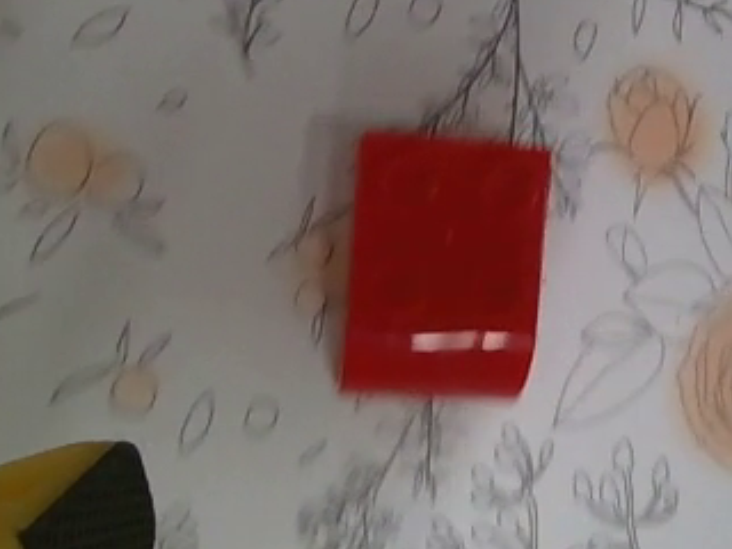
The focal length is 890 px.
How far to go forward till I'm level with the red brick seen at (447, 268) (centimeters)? Still 5.3 cm.
